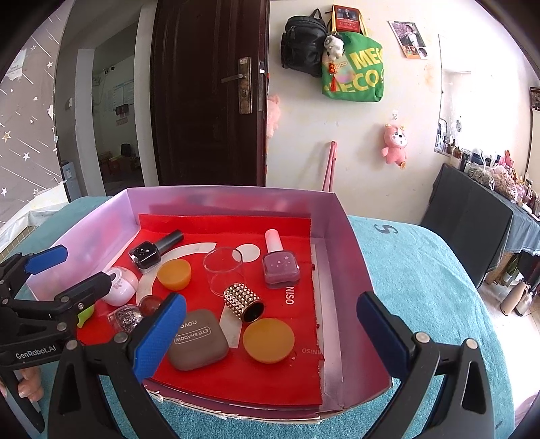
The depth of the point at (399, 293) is 0.188 m.
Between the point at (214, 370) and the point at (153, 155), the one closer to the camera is the point at (214, 370).
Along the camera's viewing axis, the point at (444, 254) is 0.242 m out.
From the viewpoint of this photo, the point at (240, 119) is 0.778 m away.
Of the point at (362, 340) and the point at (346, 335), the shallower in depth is the point at (362, 340).
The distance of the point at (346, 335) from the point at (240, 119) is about 0.873 m.
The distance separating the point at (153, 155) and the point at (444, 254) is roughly 1.549 m.
